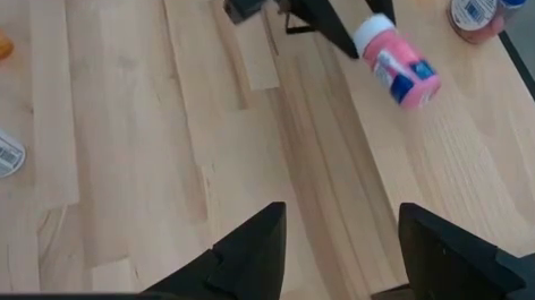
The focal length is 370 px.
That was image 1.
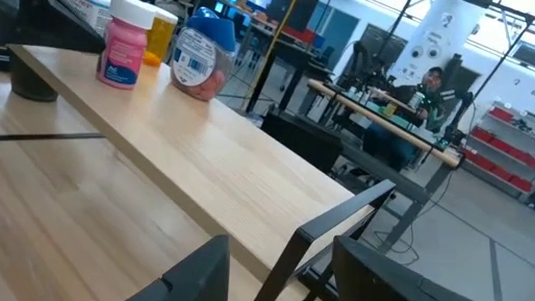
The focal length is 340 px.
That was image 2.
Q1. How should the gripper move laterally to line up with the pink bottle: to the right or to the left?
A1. left

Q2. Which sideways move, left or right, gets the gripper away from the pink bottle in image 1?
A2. left

